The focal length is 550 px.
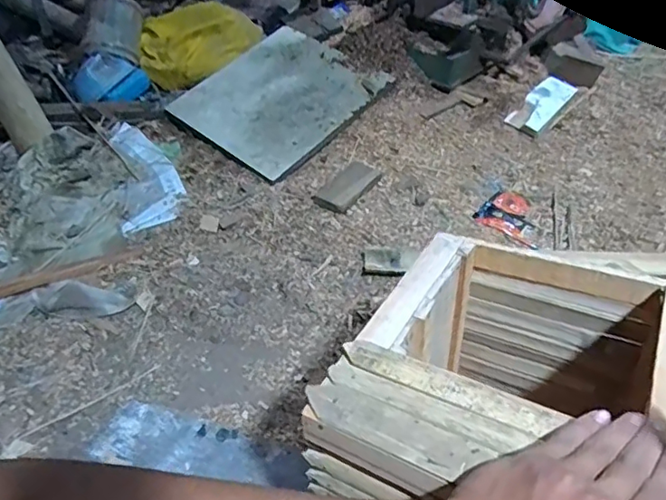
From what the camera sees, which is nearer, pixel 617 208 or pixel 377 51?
pixel 617 208

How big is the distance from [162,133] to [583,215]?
914 millimetres

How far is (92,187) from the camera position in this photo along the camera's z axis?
42.89 inches

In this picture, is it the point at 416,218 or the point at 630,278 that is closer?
the point at 630,278

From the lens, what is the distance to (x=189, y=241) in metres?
1.000

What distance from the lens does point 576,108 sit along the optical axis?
1.318 meters

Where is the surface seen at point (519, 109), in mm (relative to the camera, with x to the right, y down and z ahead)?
(434, -327, 1280)

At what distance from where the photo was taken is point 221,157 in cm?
120.7

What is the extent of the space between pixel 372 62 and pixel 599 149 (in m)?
0.556

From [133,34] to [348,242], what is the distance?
0.870 metres

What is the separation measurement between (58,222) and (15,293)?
0.551 feet

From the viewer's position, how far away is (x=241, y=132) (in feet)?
3.978

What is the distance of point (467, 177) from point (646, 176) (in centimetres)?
38.1

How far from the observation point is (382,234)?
100.8 cm

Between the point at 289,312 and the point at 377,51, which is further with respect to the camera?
the point at 377,51

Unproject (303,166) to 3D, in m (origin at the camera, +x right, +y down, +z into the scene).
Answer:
(-0.062, -0.175, 1.156)

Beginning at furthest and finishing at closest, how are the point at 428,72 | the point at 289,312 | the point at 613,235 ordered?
1. the point at 428,72
2. the point at 613,235
3. the point at 289,312

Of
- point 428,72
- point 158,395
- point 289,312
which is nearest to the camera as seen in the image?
point 158,395

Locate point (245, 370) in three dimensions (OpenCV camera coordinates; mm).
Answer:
(-128, 176, 810)

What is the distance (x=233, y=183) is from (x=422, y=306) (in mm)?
738

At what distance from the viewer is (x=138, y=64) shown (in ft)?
4.558

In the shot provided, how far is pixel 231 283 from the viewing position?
0.922 meters

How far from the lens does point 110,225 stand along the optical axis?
101.3cm
